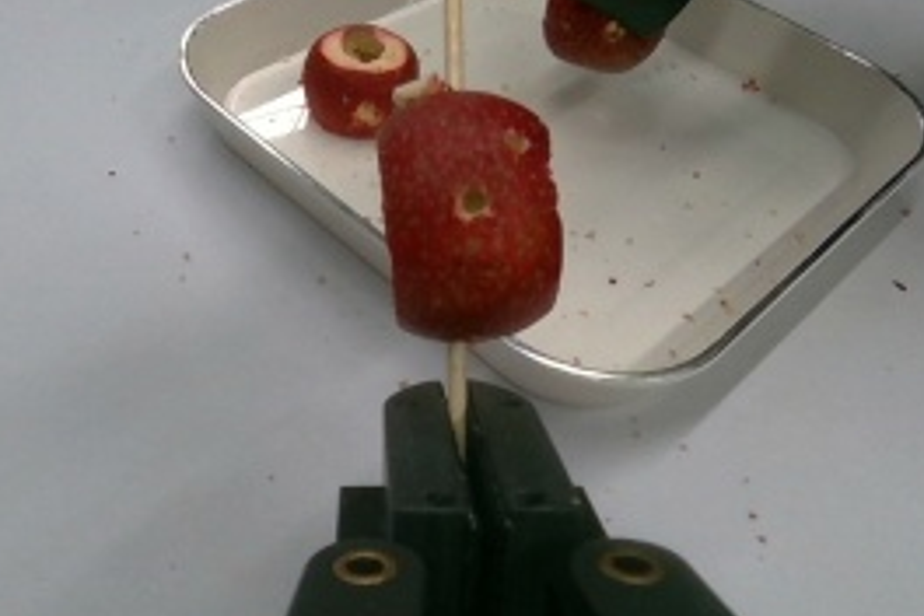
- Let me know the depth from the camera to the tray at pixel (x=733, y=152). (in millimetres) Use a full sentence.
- The estimated depth of the tray at pixel (x=733, y=152) from the camera is 202mm.
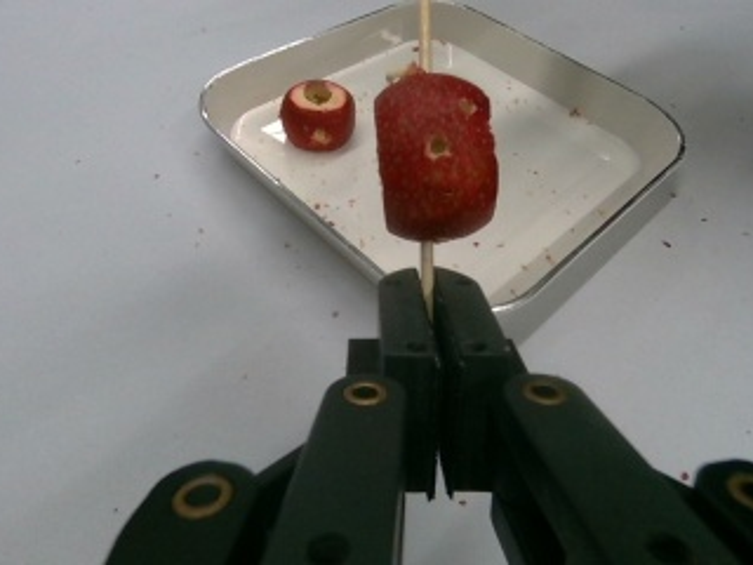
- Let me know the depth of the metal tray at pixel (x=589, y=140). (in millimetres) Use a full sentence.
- The estimated depth of the metal tray at pixel (x=589, y=140) from the camera is 219mm.
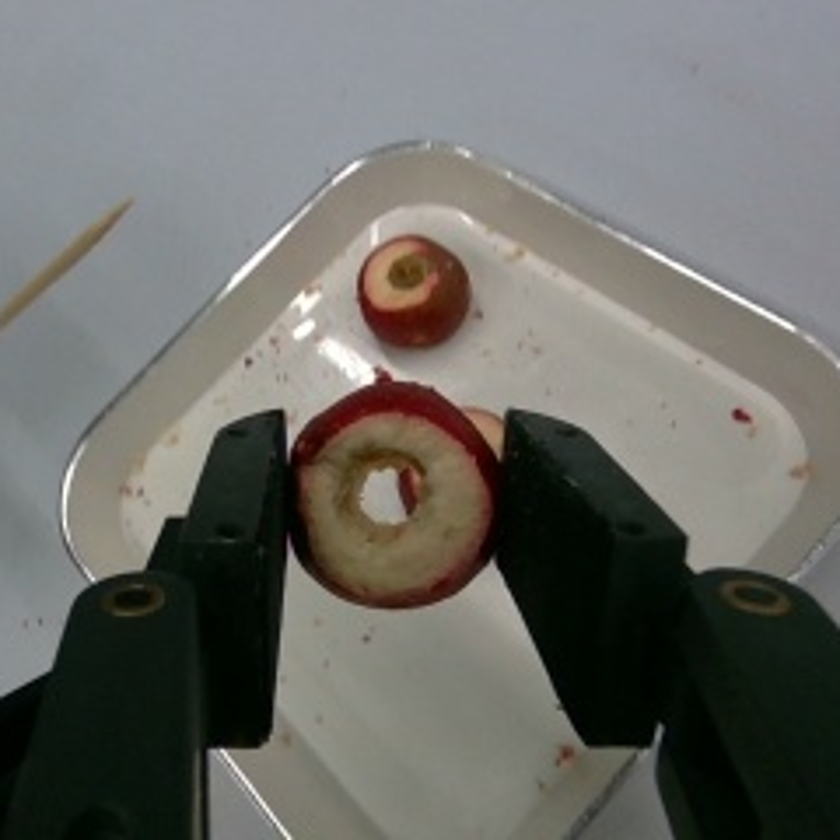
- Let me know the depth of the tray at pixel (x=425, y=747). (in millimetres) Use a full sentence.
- The estimated depth of the tray at pixel (x=425, y=747) from the camera is 165mm.
